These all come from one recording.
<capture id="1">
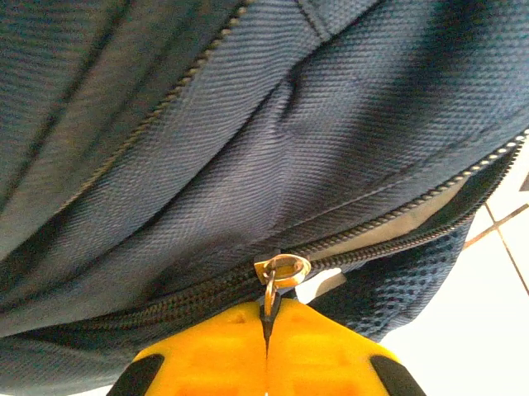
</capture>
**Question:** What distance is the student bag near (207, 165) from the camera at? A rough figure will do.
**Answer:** Roughly 7 cm.

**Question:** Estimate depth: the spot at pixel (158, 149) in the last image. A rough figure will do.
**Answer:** Roughly 7 cm.

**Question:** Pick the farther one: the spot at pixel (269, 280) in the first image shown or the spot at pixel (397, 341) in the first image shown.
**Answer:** The spot at pixel (397, 341) in the first image shown.

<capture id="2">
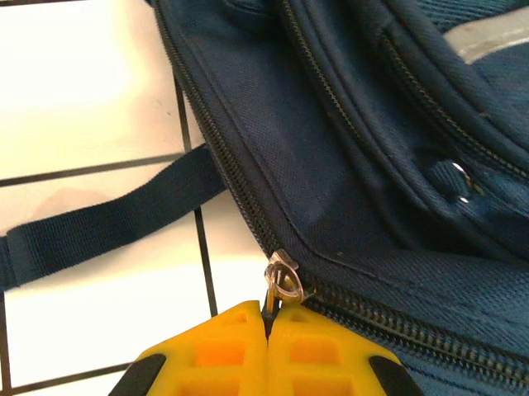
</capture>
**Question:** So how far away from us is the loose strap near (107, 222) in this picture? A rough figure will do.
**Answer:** Roughly 16 cm.

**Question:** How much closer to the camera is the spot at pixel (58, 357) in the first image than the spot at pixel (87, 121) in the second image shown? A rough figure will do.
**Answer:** 8 cm.

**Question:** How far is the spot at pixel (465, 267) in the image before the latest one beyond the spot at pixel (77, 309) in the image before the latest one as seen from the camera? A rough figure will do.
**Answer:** Roughly 10 cm.

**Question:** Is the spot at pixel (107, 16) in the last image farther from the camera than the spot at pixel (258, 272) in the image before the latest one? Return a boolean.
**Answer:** True

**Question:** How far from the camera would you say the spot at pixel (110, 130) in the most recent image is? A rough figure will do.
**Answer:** Roughly 17 cm.

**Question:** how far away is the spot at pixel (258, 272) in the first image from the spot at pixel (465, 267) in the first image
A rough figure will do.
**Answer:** Roughly 15 cm.

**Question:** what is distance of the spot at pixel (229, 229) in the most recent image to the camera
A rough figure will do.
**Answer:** Roughly 17 cm.

